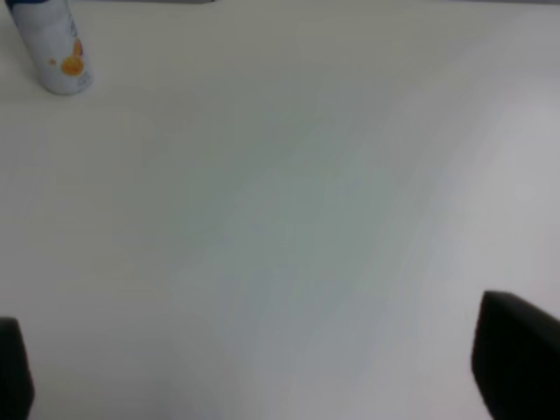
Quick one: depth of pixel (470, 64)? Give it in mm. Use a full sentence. Pixel (470, 64) sits 535 mm from the camera.
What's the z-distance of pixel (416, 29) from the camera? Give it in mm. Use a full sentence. Relative to the camera, pixel (416, 29) sits at a depth of 567 mm.
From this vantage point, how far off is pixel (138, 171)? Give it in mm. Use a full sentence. Pixel (138, 171) is at a depth of 467 mm.
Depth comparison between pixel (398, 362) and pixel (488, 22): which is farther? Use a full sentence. Between pixel (488, 22) and pixel (398, 362), the one that lies farther from the camera is pixel (488, 22).
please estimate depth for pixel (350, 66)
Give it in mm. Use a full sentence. Pixel (350, 66) has a depth from the camera of 536 mm.
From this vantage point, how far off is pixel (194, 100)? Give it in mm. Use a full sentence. In this image, the depth of pixel (194, 100) is roughly 514 mm.
